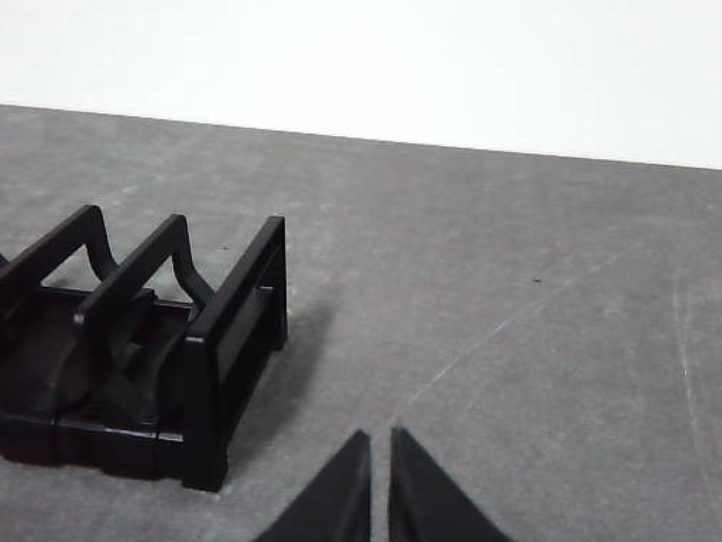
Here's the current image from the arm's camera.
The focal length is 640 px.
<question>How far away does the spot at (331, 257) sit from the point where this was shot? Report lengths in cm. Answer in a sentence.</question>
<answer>The estimated depth of the spot at (331, 257) from the camera is 47.7 cm.</answer>
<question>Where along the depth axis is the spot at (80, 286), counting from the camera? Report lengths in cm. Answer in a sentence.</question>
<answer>Along the camera's viewing axis, the spot at (80, 286) is 42.5 cm out.</answer>
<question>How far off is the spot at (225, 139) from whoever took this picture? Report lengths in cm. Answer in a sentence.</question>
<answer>The distance from the camera to the spot at (225, 139) is 70.7 cm.</answer>
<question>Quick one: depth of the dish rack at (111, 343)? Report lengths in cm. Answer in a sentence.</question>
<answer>From the viewpoint of this photo, the dish rack at (111, 343) is 27.4 cm away.</answer>
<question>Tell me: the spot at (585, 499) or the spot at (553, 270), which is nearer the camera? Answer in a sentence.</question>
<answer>For the spot at (585, 499) versus the spot at (553, 270), closer to the camera is the spot at (585, 499).</answer>
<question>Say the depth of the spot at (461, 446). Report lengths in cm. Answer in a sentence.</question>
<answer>The range from the camera to the spot at (461, 446) is 30.7 cm.</answer>
